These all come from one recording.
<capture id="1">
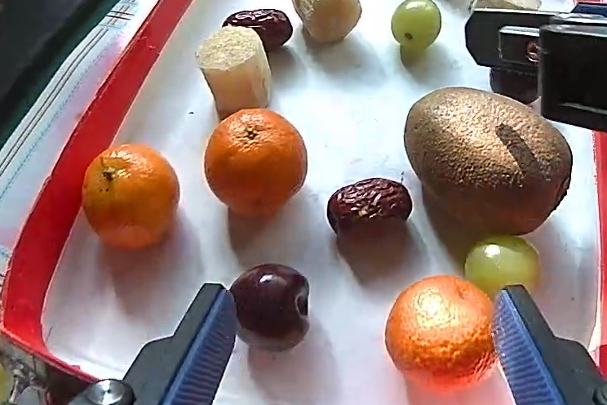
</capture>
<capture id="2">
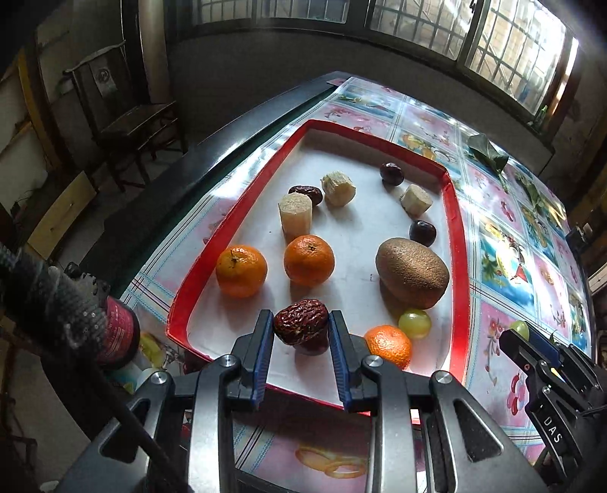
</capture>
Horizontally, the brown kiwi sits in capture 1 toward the right.
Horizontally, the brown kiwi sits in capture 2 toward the right.
